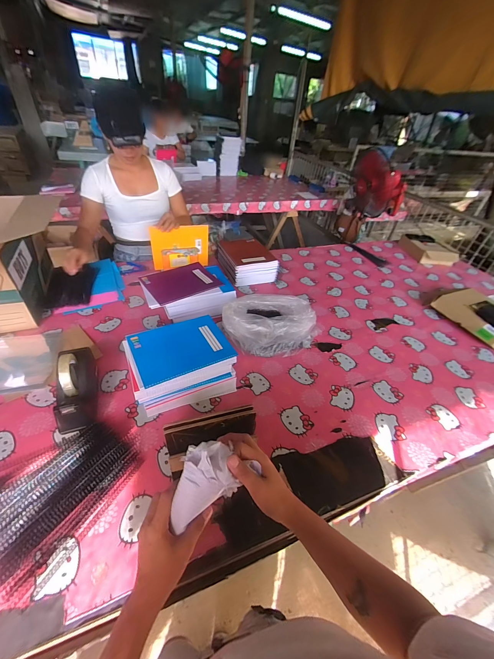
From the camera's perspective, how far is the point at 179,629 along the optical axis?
1055mm

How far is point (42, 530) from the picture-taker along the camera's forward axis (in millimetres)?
501

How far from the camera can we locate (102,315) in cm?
101.4

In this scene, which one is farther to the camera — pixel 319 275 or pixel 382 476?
pixel 319 275

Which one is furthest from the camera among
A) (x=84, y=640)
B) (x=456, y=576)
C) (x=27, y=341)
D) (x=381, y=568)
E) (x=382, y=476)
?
(x=456, y=576)

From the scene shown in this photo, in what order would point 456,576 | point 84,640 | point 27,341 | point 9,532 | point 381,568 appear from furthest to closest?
point 456,576, point 27,341, point 9,532, point 84,640, point 381,568

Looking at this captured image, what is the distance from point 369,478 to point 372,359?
433 millimetres

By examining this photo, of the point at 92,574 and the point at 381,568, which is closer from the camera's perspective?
the point at 381,568

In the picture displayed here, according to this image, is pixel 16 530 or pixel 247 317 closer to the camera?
pixel 16 530

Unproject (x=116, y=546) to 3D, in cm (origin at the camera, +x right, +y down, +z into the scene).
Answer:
(-24.7, 40.8, 50.7)

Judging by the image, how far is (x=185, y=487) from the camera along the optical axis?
403 mm

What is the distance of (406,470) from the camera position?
2.227 feet

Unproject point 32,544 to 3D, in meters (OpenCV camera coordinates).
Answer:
(-0.388, 0.389, 0.488)

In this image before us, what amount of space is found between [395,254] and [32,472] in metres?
1.96

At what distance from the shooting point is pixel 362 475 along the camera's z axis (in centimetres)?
66.1

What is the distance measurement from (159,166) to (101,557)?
55.95 inches

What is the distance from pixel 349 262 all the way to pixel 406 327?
0.56 m

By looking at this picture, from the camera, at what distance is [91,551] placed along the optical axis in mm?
500

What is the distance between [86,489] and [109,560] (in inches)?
5.50

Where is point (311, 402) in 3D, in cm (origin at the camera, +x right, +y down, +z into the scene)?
(18.9, 21.5, 79.4)

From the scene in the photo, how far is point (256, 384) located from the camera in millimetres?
825

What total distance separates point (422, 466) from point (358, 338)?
0.48 metres

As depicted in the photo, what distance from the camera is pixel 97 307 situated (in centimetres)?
105.0
